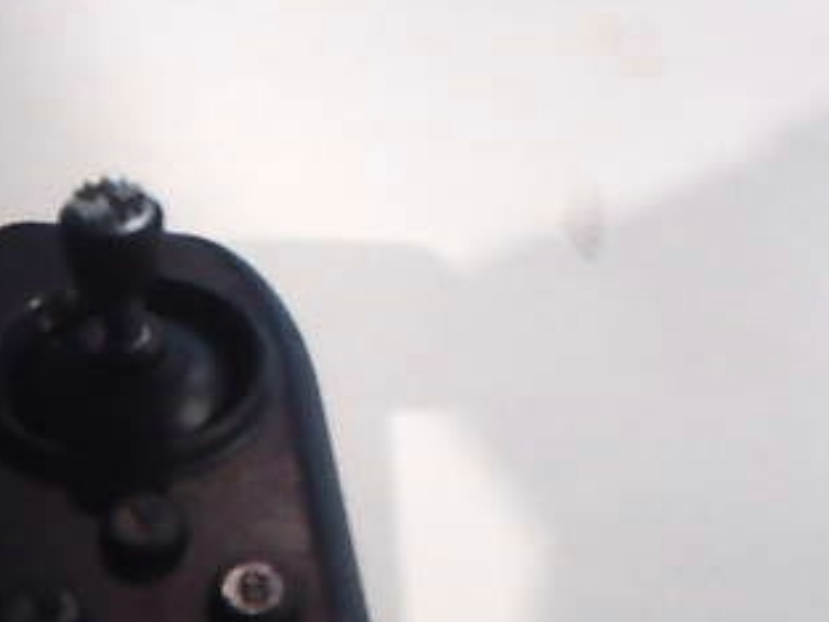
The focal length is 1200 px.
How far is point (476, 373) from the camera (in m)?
0.181
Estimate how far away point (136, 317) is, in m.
0.114
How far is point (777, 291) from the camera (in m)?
0.195
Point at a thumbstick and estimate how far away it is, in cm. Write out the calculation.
Location: (110, 224)
Edge pixels: (110, 179), (110, 357)
Apparent size = 357 - 179 = 178 px
Actual size ≈ 1.7 cm
Depth = focal length · actual size / apparent size = 1200 · 1.7 / 178 = 11.5 cm
